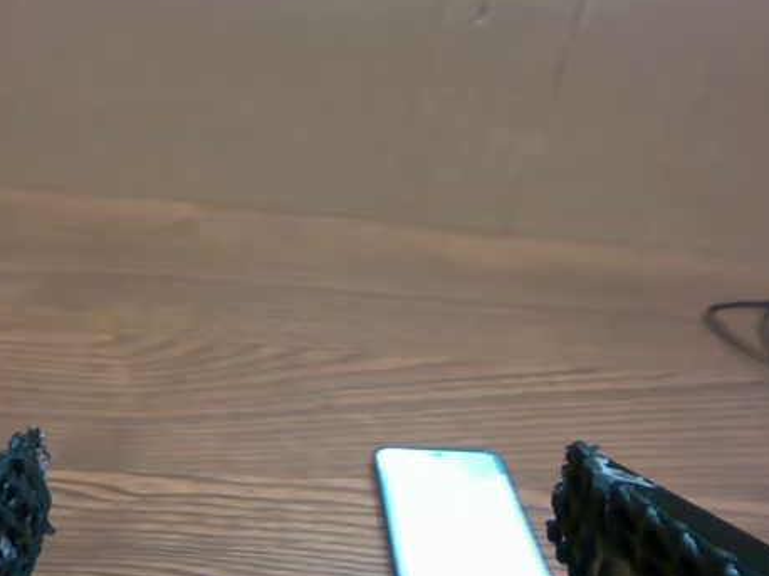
Along the line the hand is pointing, how far ahead of the fingertips does the phone @ (462, 539) lie, in cm? Just the number. 11.8
In this wrist-cam shot, is the phone @ (462, 539) on the left or the right side of the fingers? right
